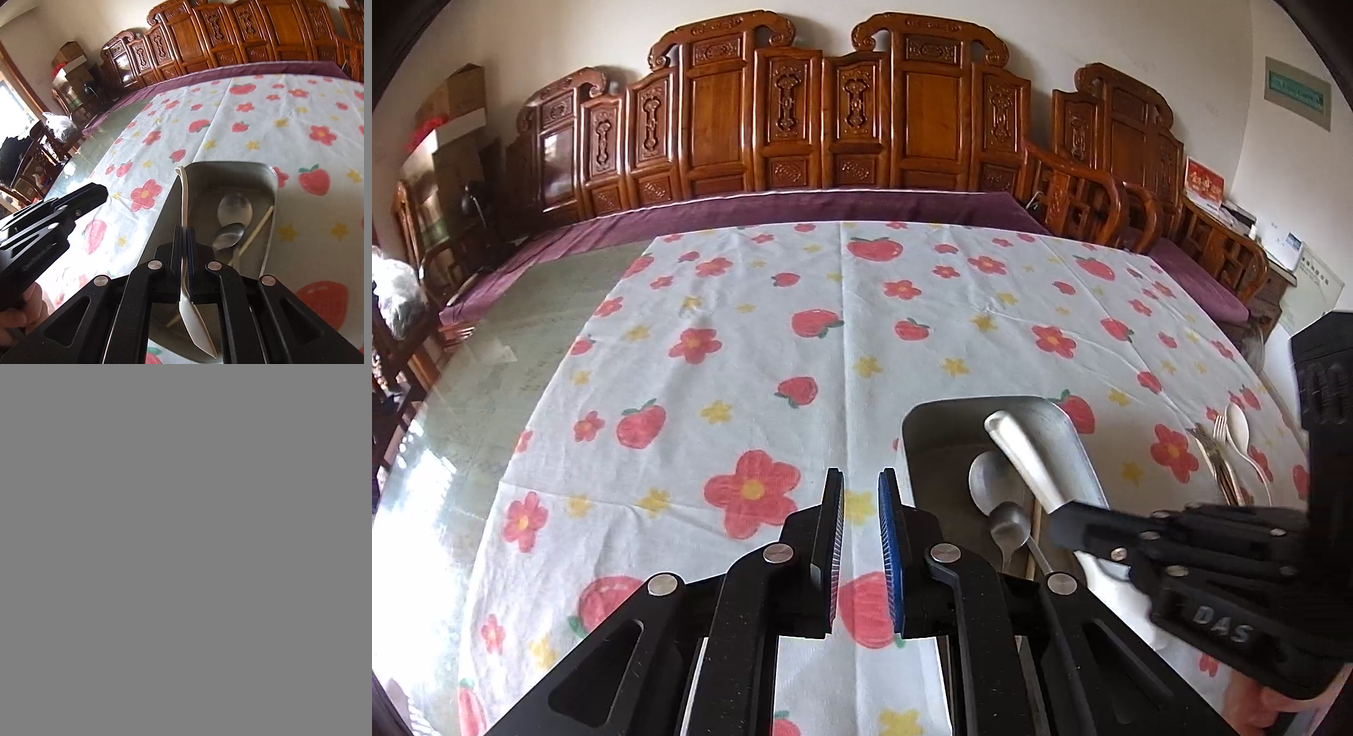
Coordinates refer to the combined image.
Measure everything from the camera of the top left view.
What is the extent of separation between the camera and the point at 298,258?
0.14 metres

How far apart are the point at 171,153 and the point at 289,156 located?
0.739 feet

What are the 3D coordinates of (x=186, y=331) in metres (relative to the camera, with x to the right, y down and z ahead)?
(0.005, 0.166, 0.138)

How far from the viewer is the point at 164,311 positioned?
6.48 inches

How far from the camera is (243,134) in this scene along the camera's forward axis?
0.976 feet

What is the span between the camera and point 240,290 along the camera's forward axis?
5.9 cm

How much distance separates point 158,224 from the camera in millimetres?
188

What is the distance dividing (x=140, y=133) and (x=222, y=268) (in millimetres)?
466

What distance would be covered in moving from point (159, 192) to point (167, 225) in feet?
0.34

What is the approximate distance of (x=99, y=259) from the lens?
0.841 ft

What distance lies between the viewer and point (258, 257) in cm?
16.5

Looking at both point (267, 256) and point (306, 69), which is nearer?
point (267, 256)

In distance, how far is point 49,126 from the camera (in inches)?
54.30

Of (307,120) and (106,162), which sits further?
(106,162)

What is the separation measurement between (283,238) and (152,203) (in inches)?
8.16

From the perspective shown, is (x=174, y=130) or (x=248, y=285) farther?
(x=174, y=130)

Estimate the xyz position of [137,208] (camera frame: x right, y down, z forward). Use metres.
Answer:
(-0.078, 0.046, 0.295)
